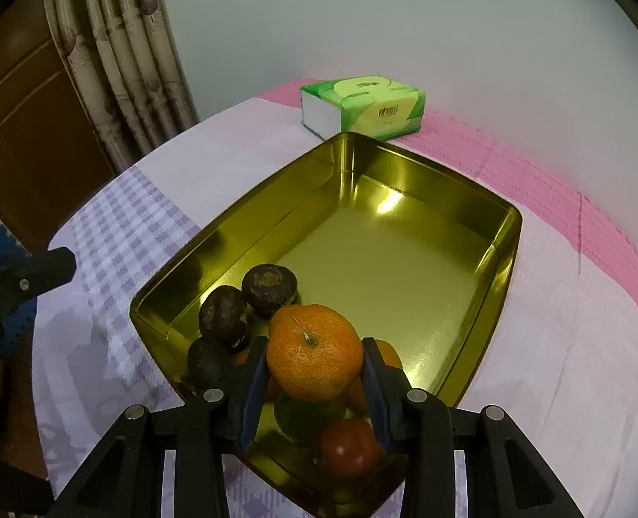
what's the gap in depth from the orange mandarin located at (315,356) to the gold metal tray located at (400,258)
I need it in centimetres. Answer in a sentence.

The camera's distance to the gold metal tray located at (400,258) is greater than its distance to the orange mandarin located at (315,356) by 10.6 cm.

Between the green fruit located at (299,416) and the red fruit located at (348,446), what's closest to the camera? Answer in a sentence.

Of the green fruit located at (299,416) and the red fruit located at (348,446), the camera is closer to the red fruit.

hey which is further back, the spot at (320,441) or the green tissue box located at (363,104)
Answer in a sentence.

In terms of distance to the camera, between the spot at (320,441) and the green tissue box located at (363,104) the larger belongs to the green tissue box located at (363,104).

Please tell me the depth of the spot at (381,488) as seen from the camera. I need it in centimetres. Answer in a sentence.

The z-distance from the camera to the spot at (381,488) is 8.8 cm.

What depth does the camera see the spot at (401,104) at in centimetres? Answer in a sentence.

The distance between the camera and the spot at (401,104) comes out to 27.8 cm.

What's the z-distance of the spot at (191,166) from the camera in centimetres? Answer in a sentence.

The range from the camera to the spot at (191,166) is 30.5 cm.

Range to the spot at (305,350) in centimetres? Answer in a sentence.

From the viewpoint of this photo, the spot at (305,350) is 9.7 cm away.

